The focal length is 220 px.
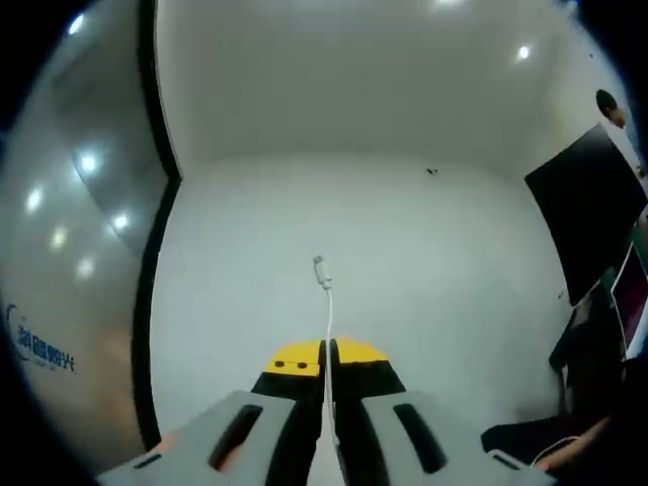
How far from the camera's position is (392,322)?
72.5cm

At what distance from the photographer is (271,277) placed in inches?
29.58

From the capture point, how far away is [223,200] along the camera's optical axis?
93.4cm

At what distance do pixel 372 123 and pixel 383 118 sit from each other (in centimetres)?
7.8

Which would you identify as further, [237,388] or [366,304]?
[366,304]

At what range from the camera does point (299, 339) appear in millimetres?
636

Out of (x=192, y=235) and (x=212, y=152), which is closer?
(x=192, y=235)

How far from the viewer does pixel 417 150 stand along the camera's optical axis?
55.63 inches

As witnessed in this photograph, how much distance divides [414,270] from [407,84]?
107.3cm

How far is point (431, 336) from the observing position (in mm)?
704

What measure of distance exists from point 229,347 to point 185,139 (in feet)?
3.471

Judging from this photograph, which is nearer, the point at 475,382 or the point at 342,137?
the point at 475,382

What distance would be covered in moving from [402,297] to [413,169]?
1.005 m

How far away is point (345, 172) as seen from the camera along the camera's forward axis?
121.4cm

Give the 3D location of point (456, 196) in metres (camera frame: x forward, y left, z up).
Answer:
(1.301, -0.900, 0.334)

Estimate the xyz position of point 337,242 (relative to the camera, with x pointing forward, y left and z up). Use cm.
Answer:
(89.8, -3.6, 0.7)

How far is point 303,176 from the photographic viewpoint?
112.4 cm
